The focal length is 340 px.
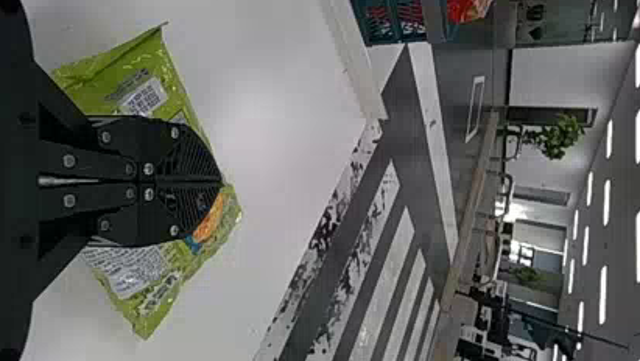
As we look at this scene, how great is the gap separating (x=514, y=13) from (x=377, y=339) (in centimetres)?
849.7

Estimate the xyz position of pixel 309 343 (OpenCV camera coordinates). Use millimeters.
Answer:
(-71, 1042, 2160)

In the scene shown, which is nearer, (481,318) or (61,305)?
(61,305)

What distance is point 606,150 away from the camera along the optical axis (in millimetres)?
8780

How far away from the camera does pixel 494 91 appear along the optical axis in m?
7.789

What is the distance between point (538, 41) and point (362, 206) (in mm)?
8406

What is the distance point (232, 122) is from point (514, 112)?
35.482 ft

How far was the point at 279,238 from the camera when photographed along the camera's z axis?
51.8 centimetres

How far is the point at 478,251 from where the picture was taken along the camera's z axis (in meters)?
8.174

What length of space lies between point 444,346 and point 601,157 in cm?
712.8

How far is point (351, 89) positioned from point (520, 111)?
10543 mm

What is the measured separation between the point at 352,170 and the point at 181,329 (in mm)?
1991

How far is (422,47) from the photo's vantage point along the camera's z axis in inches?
125.59

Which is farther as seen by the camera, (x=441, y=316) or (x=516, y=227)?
(x=516, y=227)

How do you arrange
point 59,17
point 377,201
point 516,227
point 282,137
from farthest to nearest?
point 516,227, point 377,201, point 282,137, point 59,17

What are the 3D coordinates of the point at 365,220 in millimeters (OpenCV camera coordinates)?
(349, 309, 2633)

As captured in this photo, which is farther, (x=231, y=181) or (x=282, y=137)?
(x=282, y=137)

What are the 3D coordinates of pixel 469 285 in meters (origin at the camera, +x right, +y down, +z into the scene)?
(2.835, 2.000, 6.394)

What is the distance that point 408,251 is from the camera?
3.741 metres

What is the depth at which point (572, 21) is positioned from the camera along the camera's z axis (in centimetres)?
762.9

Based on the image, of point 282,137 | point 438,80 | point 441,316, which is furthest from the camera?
point 441,316

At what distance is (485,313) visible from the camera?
7.887 meters

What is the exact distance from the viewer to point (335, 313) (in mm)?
2420
